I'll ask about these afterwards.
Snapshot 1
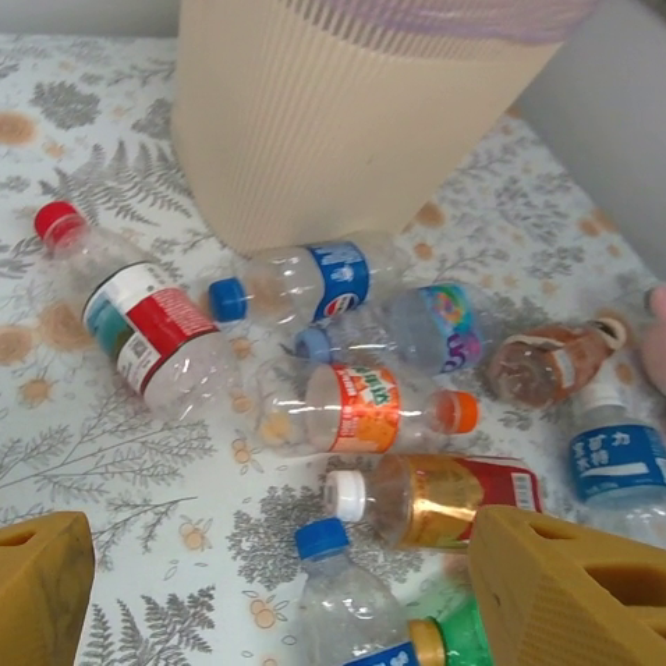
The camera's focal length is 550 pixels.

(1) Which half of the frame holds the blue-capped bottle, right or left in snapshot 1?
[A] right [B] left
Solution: [A] right
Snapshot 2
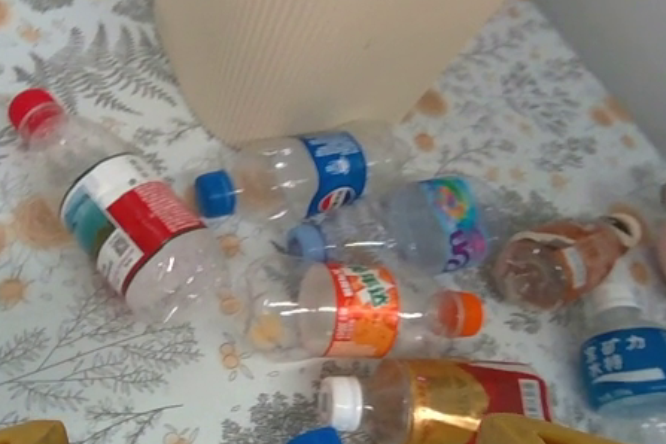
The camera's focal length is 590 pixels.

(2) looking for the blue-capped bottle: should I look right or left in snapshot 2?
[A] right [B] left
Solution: [A] right
